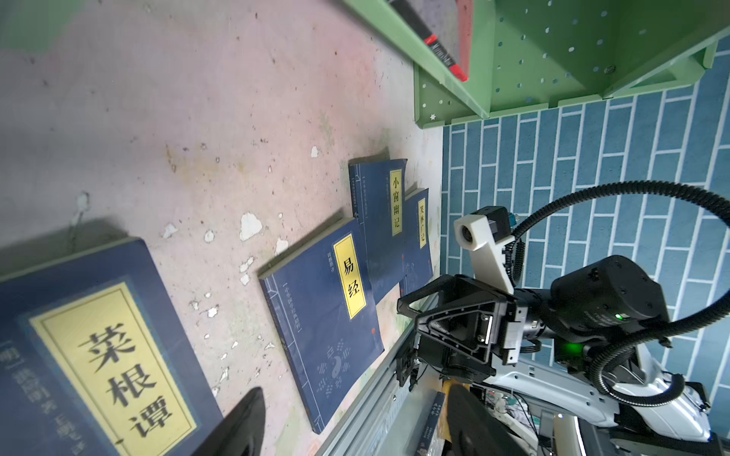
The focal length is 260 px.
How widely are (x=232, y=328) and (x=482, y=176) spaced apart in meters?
0.72

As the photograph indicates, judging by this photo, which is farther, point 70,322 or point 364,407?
point 364,407

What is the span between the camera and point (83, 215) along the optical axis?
119 millimetres

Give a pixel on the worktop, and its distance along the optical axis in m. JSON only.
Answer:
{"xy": [198, 118], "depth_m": 0.158}

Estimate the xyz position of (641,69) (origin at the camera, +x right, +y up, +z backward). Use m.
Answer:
(0.294, 0.173, -0.264)

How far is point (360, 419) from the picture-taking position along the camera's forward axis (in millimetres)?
376

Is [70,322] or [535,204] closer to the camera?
[70,322]

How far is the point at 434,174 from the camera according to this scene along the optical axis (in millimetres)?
631

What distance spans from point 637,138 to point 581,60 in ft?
1.10

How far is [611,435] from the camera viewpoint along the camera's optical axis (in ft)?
1.26

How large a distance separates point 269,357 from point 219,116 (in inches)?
7.00

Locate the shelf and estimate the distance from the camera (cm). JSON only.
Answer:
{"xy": [553, 59], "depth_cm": 37.4}

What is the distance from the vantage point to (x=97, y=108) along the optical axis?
0.12m

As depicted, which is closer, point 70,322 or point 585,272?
point 70,322

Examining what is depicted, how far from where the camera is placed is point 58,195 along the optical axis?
11.2 centimetres

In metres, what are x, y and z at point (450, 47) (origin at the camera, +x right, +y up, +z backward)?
(0.053, 0.106, -0.143)

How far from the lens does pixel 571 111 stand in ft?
1.92

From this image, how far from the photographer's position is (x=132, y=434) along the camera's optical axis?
128 millimetres

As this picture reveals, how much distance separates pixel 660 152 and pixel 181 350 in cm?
85.6
